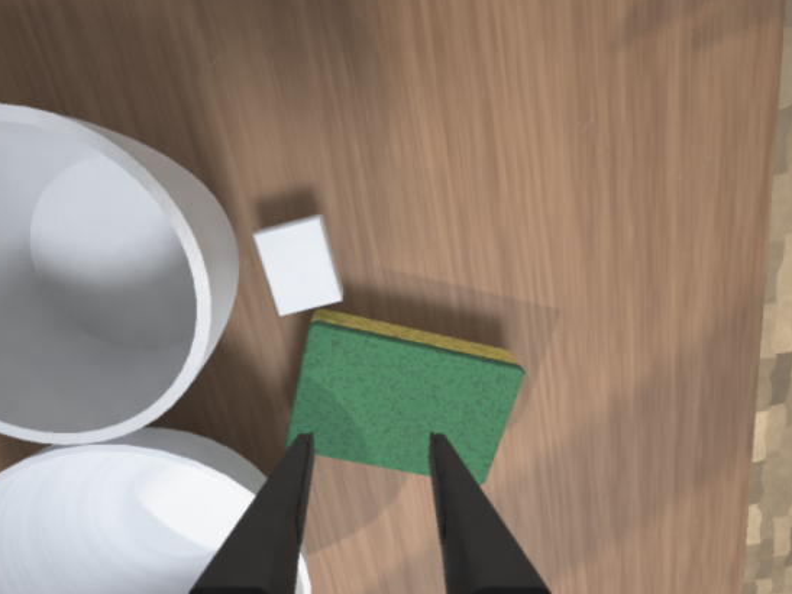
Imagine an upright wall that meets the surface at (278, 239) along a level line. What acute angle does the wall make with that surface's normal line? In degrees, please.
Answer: 0
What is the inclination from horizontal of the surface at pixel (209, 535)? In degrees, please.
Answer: 0
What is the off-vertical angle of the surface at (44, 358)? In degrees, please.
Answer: 7
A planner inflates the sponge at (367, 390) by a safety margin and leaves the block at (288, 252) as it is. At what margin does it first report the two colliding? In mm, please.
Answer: 5
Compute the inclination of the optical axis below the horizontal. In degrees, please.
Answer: 75
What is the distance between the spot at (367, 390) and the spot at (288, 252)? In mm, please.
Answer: 69
